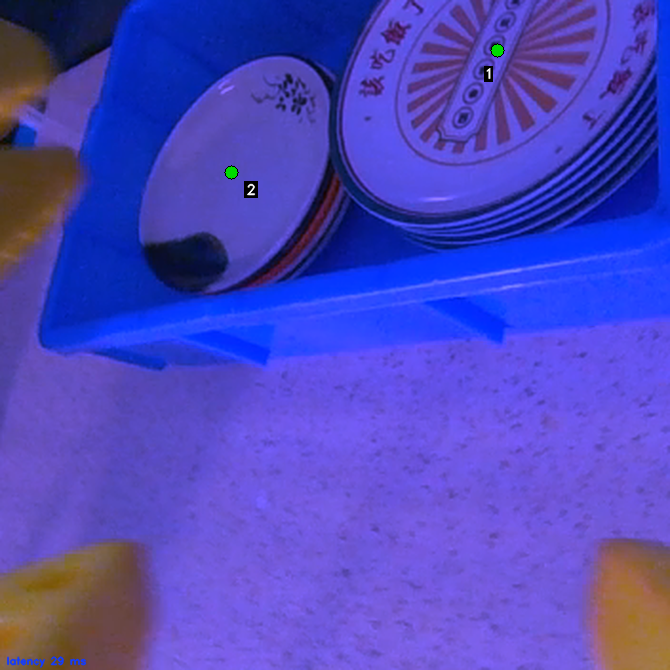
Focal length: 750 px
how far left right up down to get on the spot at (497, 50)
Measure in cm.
That's 6.3 cm to the right and 2.4 cm up.
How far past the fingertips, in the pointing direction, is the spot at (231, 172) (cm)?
37.6 cm or so.
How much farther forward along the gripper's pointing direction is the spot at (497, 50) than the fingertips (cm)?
29.5 cm from the fingertips.
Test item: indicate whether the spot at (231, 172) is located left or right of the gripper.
My answer: left.
